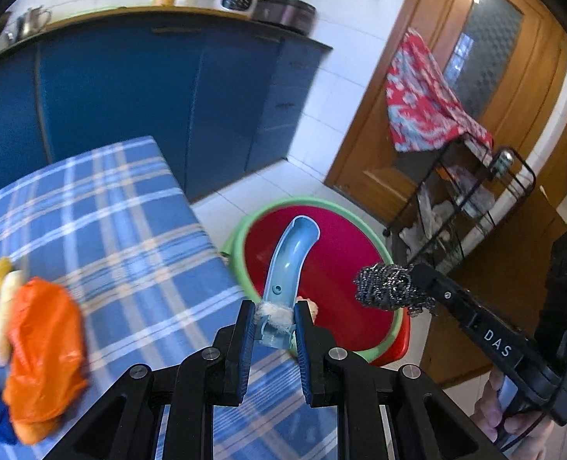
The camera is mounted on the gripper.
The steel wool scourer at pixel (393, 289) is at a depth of 0.184 m.
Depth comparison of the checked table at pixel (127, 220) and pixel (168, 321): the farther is the checked table at pixel (127, 220).
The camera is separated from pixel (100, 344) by 0.131 m.
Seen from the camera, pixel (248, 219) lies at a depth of 0.296 m.
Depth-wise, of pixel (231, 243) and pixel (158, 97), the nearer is pixel (231, 243).
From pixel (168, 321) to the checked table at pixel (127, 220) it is 0.125 m.
